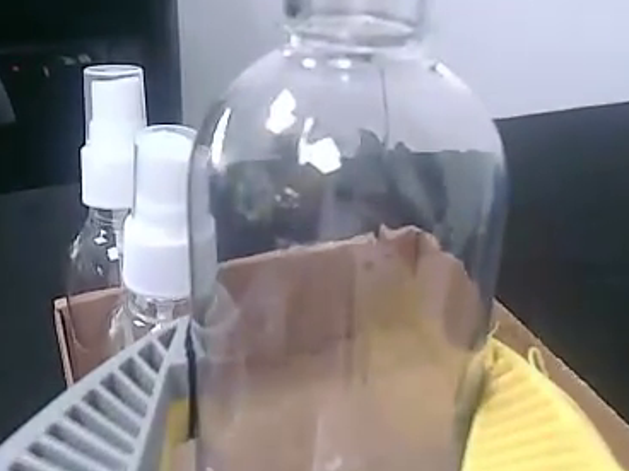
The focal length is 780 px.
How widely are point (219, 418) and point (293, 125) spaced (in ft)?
0.144

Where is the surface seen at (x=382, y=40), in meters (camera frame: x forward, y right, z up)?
(0.094, 0.008, 0.024)

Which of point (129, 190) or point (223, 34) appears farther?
point (223, 34)

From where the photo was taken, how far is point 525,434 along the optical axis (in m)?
0.102

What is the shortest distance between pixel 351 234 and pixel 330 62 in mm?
21

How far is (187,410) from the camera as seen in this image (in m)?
0.116

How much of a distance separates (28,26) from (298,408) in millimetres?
1617

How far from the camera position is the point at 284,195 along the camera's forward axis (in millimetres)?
94

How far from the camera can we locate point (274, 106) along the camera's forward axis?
0.096m

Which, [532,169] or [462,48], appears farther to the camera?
[462,48]

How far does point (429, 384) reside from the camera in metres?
0.103

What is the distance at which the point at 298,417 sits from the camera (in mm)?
103

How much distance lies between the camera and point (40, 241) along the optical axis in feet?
1.452

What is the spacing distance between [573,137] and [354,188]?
0.549 m

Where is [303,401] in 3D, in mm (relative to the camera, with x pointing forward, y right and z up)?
(102, -1, -22)

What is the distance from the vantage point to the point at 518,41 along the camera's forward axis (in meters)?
0.994

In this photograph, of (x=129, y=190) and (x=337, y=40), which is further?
(x=129, y=190)

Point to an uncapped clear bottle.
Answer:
[352, 241]
